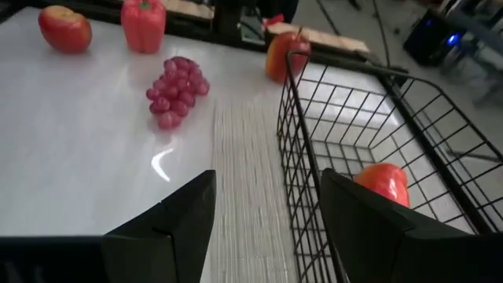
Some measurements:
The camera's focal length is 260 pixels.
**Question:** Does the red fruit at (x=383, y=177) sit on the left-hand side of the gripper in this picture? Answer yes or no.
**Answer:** No

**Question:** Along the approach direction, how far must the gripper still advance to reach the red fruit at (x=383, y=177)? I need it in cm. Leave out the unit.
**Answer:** 15.9

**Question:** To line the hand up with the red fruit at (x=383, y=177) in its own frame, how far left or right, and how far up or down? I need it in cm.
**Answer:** right by 14.0, down by 8.3

